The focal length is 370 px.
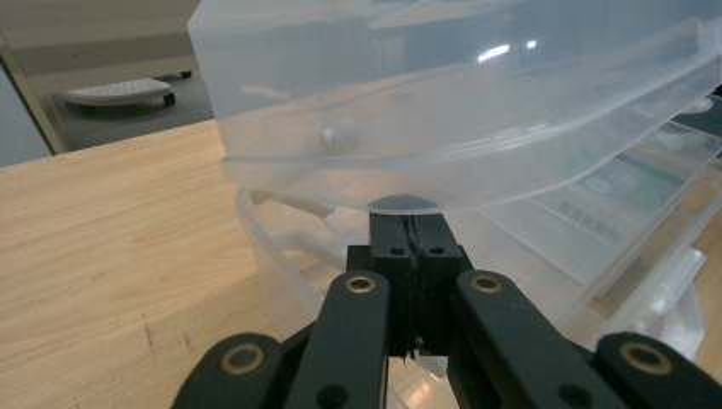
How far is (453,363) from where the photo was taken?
79 mm

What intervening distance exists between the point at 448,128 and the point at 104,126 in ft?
6.148

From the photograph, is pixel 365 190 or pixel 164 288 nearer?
pixel 365 190

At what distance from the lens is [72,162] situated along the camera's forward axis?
39.2 centimetres

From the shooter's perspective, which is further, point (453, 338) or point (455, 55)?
point (455, 55)

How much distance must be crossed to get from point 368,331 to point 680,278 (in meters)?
0.212

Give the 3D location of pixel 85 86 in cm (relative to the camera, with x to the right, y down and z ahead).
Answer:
(-87.2, -37.1, 115.9)

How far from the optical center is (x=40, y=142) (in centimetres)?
114.4

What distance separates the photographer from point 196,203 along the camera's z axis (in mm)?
356

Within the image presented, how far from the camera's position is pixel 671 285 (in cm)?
18.9

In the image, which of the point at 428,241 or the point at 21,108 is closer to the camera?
the point at 428,241

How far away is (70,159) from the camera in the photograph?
397 millimetres

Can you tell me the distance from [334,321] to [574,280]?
0.302 metres

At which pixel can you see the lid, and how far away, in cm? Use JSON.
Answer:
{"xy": [460, 94], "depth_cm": 10.5}

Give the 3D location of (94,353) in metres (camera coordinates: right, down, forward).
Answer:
(-0.173, 0.097, 0.237)

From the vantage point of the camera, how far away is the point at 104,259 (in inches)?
11.66

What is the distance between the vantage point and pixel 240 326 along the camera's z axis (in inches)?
10.18

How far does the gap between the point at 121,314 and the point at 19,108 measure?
3.996 ft
